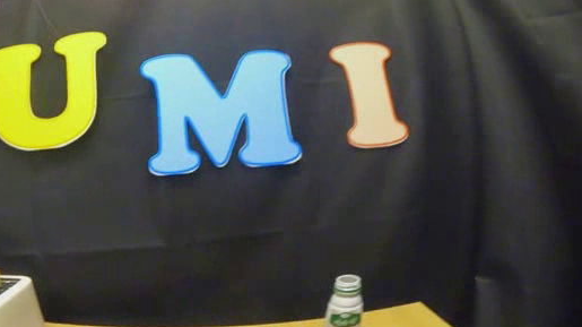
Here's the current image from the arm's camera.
the green-capped bottle @ (344,317) vs pixel (371,227) nearer:
green-capped bottle @ (344,317)
pixel (183,15) vs pixel (368,316) nearer:
pixel (368,316)
Euclidean pixel (183,15)–the green-capped bottle @ (344,317) (centimeters):
82
viewer distance to pixel (165,301) (centimeters):
75
pixel (93,104) distance from lens (centimeters):
74
distance between pixel (368,316) and pixel (9,100) (centimeters):
98
